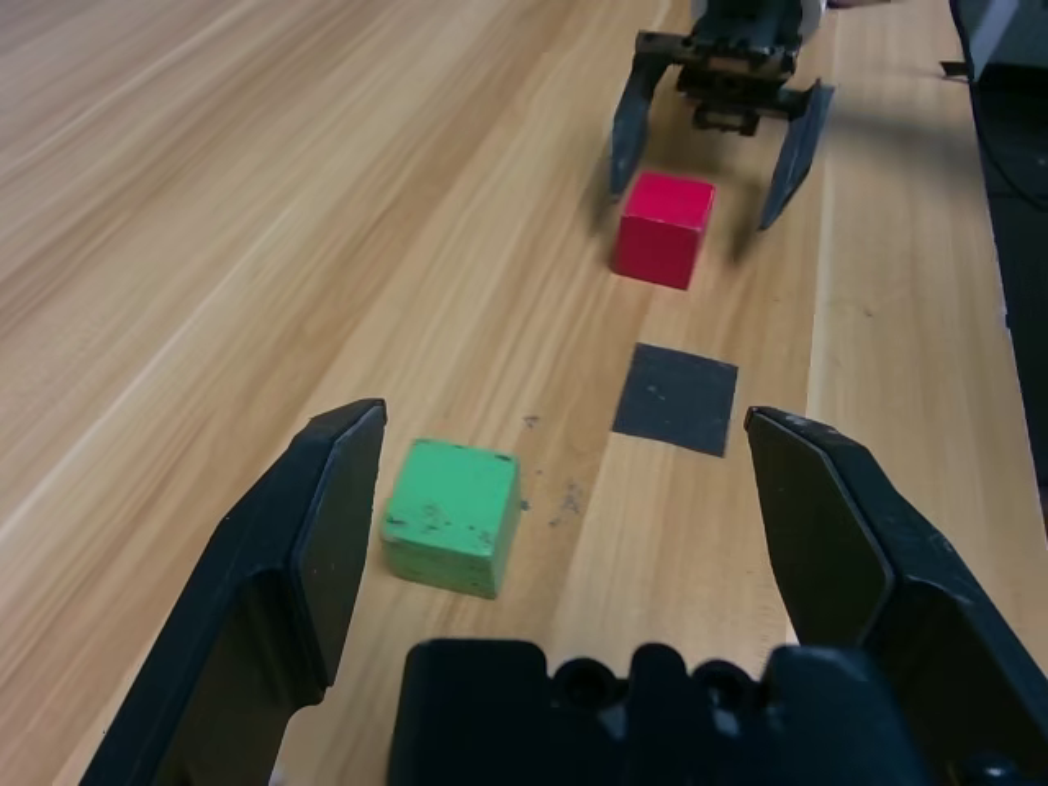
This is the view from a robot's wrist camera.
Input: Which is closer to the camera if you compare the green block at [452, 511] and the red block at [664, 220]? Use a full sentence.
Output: Between the green block at [452, 511] and the red block at [664, 220], the one closer to the camera is the green block.
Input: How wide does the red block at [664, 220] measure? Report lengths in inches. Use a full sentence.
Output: Measured across, the red block at [664, 220] comes to 1.6in.
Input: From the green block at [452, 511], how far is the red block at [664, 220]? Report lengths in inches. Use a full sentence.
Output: The distance separating the green block at [452, 511] and the red block at [664, 220] is roughly 7.1in.
